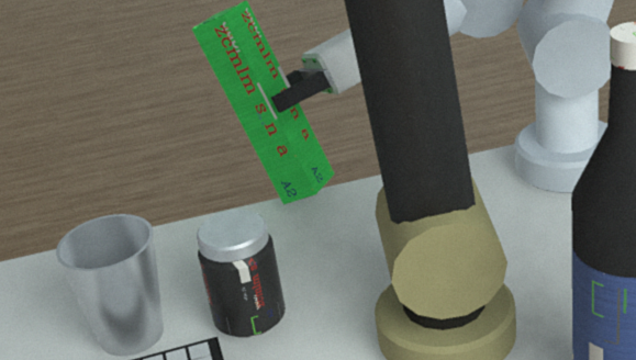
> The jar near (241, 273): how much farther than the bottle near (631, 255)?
0.205 meters
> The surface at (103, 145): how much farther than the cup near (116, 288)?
2.052 meters
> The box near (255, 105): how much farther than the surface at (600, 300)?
0.315 meters
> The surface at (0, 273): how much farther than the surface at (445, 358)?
0.230 meters
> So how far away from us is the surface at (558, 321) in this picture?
0.849 meters
